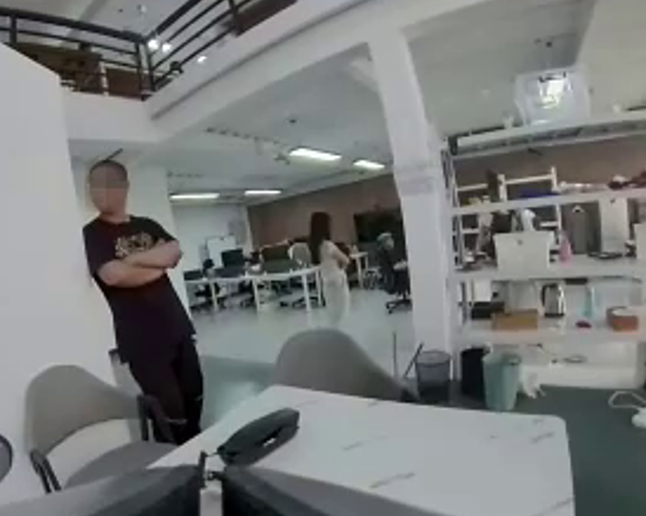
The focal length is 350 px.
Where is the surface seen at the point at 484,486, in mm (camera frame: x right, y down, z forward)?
(271, 338, 497)

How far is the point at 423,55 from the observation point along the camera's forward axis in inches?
125.91

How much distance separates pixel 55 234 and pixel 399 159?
6.783 ft

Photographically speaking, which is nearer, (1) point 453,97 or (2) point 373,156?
(1) point 453,97

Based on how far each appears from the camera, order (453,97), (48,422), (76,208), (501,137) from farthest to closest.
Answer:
(453,97) > (501,137) > (76,208) > (48,422)

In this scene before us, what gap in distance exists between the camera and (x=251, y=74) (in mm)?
2841

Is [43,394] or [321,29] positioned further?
[321,29]

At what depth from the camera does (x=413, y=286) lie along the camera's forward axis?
7.979 ft

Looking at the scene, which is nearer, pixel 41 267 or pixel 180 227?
pixel 41 267

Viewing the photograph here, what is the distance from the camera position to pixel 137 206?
4.587 m

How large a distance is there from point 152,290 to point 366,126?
4.488m

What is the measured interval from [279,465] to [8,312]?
110.6 cm

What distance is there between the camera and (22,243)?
39.70 inches

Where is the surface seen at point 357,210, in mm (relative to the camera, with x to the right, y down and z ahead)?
(596, -809, 6339)

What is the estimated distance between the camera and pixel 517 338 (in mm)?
2359

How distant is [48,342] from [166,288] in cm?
57.6

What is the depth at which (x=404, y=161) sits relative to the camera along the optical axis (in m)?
2.391

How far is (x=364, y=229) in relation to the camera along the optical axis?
6341 mm

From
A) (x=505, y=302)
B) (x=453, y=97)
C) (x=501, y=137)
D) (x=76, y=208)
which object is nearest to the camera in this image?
(x=76, y=208)

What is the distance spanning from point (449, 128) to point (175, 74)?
398.8cm

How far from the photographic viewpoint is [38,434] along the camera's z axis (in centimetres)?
85.9

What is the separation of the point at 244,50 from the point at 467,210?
211.4 centimetres

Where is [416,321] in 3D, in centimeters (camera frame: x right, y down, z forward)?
(63.4, 41.5, 244.9)
